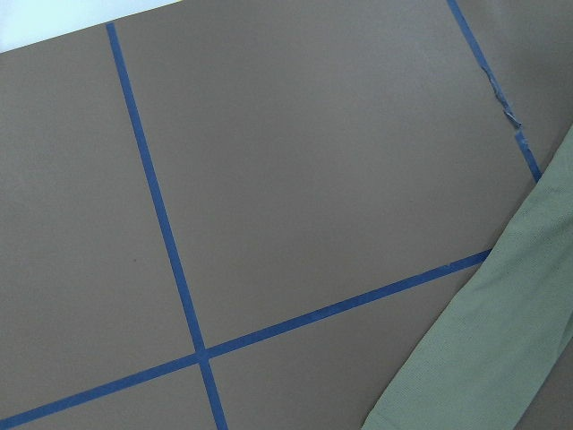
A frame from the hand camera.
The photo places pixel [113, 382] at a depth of four hundred one millimetres.
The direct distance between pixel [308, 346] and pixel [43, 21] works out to four hundred eighty-four millimetres.
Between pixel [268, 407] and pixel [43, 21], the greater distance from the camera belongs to pixel [43, 21].
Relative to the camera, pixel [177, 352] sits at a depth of four hundred eight millimetres.
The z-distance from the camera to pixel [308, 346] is four hundred eleven millimetres.
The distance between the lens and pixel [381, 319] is four hundred seventeen millimetres.
